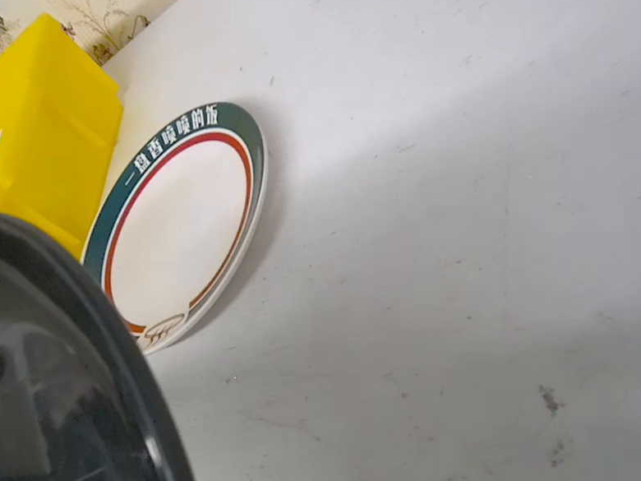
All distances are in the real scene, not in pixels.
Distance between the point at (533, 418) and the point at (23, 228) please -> ~18 cm
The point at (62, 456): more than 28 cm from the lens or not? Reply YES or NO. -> NO
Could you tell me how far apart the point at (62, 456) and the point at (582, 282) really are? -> ~19 cm
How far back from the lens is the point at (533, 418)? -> ~21 cm
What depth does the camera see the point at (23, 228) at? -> ~10 cm
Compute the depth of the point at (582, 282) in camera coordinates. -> ~23 cm
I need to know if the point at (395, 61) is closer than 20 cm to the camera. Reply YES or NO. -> NO
